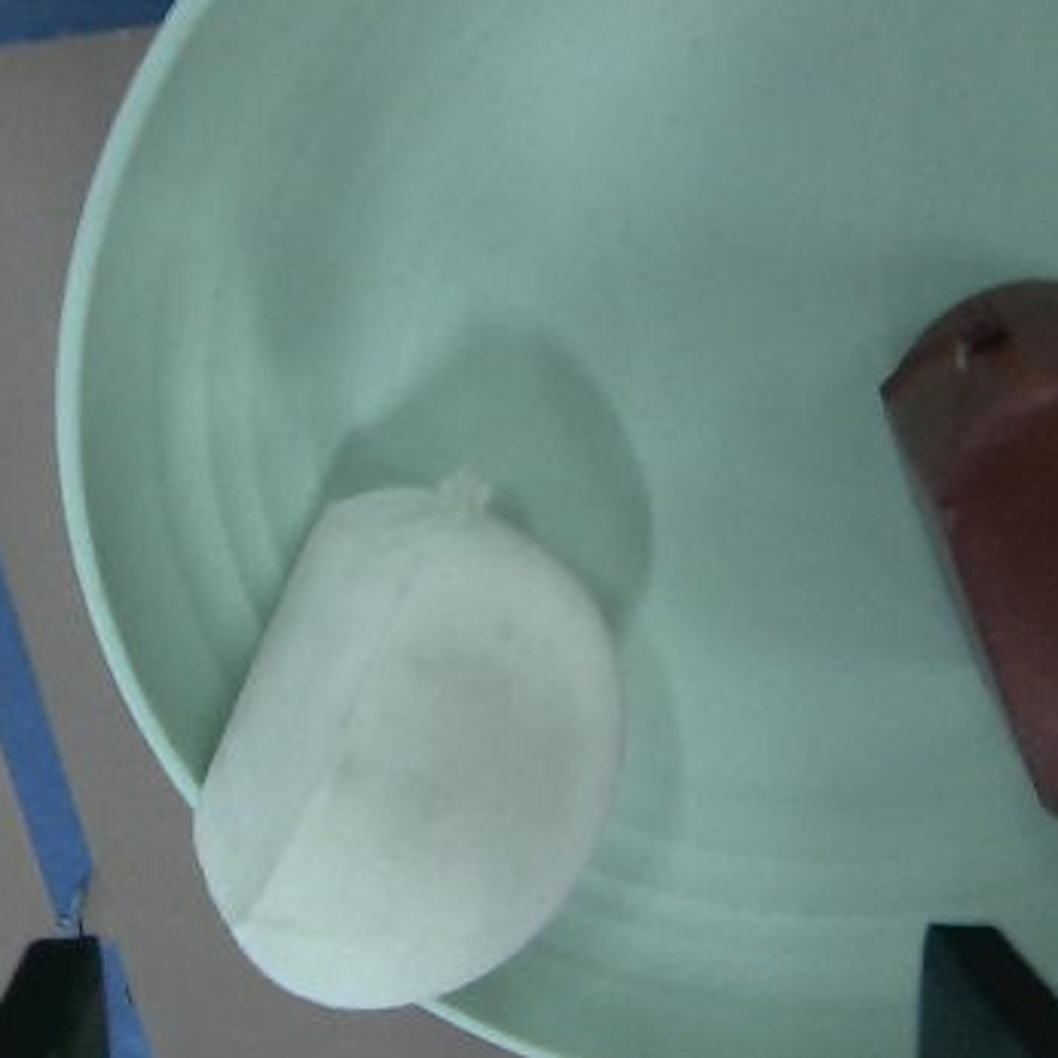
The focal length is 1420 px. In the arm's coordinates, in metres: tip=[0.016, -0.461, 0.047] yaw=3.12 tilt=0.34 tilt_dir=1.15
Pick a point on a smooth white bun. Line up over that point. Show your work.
Smooth white bun: pixel (417, 759)
Where the gripper would land: (510, 901)
Error right in the image ~ -0.011 m
Error up in the image ~ 0.020 m
Image right, in the arm's axes = (cos(yaw), sin(yaw)) = (cos(3.12), sin(3.12)) = (-1.000, 0.022)
Image up, in the arm's axes = (-sin(yaw), cos(yaw)) = (-0.022, -1.000)
Move = error right * image right + error up * image up = -0.011 * (-1.000, 0.022) + 0.020 * (-0.022, -1.000) = (0.011, -0.020) m
Goal = tip + move = (0.016, -0.461) + (0.011, -0.020) = (0.027, -0.481) m
Length of the move = sqrt(0.011**2 + (-0.020)**2) = 0.023 m
Lined up to begin with (within 0.02 m)? 0.023 >= 0.02, so no
